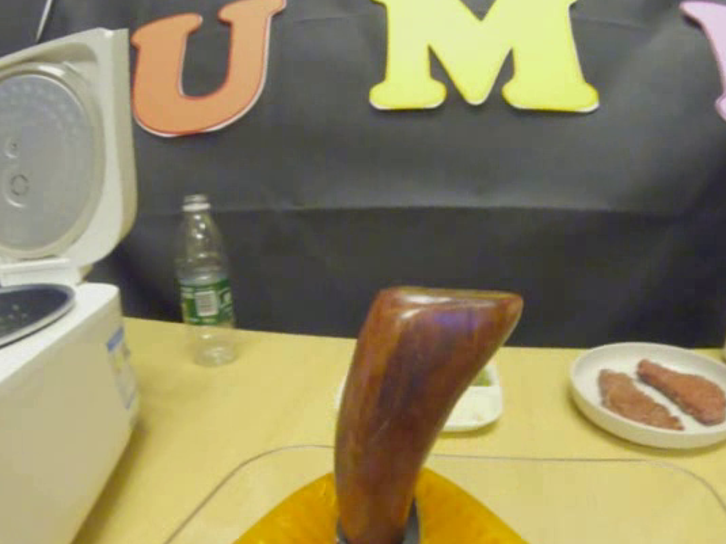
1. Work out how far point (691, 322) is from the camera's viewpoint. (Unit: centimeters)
That's 57.5 cm.
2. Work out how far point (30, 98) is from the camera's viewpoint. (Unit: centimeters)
That's 25.7 cm.
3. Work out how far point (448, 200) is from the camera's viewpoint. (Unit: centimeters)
That's 63.5 cm.
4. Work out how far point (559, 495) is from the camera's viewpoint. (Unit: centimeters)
That's 25.8 cm.
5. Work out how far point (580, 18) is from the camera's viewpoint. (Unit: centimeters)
That's 53.3 cm.
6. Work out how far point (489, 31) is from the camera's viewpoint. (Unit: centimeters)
That's 57.6 cm.
